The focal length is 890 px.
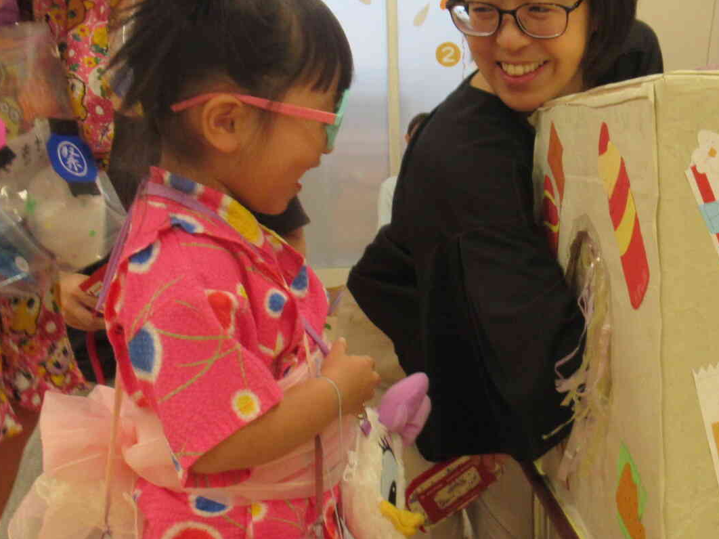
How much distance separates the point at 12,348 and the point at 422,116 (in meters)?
0.66

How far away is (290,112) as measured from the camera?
0.81 m

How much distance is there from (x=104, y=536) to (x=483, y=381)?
15.4 inches

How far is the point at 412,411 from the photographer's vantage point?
840mm

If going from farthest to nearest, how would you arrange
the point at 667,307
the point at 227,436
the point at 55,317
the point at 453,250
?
the point at 55,317, the point at 453,250, the point at 227,436, the point at 667,307

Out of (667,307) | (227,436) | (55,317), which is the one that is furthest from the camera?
(55,317)

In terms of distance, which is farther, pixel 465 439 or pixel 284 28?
pixel 465 439

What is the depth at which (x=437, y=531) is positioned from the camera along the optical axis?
1.42m

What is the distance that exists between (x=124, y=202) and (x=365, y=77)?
373 cm

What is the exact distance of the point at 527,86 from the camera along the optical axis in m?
0.98

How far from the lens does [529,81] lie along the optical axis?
0.98m

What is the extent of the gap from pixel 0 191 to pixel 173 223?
1.11 ft

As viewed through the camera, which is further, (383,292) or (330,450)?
(383,292)

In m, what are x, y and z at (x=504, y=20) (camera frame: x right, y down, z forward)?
(0.16, -0.28, 0.97)

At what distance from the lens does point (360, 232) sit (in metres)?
4.76

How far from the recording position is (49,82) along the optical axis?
1059 mm

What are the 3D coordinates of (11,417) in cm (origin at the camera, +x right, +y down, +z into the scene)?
(-40, 17, 112)

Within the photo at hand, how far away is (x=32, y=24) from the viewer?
1053 mm

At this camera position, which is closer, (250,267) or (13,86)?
(250,267)

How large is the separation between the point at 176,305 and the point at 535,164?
1.40 feet

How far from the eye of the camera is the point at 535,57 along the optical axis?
97 cm

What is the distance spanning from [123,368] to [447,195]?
0.36 m

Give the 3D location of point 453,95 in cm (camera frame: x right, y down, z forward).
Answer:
(12, -22, 109)
